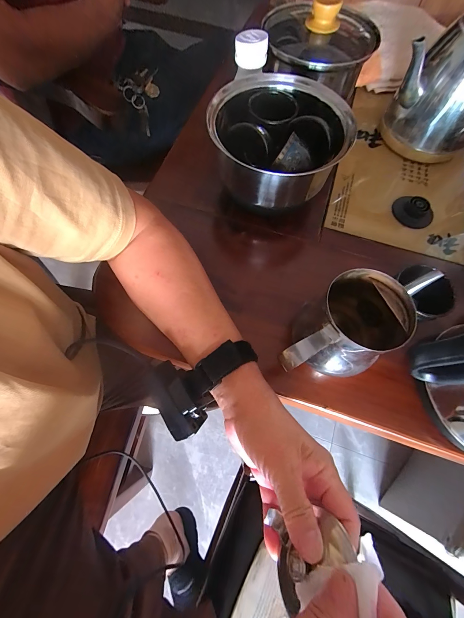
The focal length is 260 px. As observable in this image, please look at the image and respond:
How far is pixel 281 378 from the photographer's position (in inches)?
11.16

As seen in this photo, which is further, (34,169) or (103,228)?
(103,228)

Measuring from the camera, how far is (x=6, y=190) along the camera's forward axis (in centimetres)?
16.4

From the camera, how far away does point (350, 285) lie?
25.0 centimetres

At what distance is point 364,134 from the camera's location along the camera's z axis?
17.16 inches

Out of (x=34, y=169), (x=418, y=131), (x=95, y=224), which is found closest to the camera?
(x=34, y=169)

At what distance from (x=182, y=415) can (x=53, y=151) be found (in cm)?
22.4

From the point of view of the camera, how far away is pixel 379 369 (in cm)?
28.8

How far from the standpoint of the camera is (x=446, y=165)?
42.4 cm

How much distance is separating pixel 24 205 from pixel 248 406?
218 mm

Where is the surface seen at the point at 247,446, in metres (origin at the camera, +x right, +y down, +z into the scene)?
(0.012, 0.108, 0.204)

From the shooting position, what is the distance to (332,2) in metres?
0.341

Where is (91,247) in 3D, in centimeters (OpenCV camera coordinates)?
(-12.8, -5.6, 23.6)

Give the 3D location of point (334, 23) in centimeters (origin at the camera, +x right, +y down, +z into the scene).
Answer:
(14.0, -39.0, 35.5)

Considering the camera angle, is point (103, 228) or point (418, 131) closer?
point (103, 228)

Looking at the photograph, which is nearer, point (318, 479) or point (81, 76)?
point (318, 479)

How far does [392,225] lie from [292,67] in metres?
0.349

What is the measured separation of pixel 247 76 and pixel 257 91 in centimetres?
2.1

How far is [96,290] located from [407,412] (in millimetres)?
386

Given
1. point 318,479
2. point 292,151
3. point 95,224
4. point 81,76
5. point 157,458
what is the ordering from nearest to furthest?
1. point 318,479
2. point 95,224
3. point 292,151
4. point 81,76
5. point 157,458

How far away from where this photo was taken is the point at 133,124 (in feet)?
2.199

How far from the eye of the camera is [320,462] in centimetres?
20.0

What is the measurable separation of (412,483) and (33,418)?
0.985 m
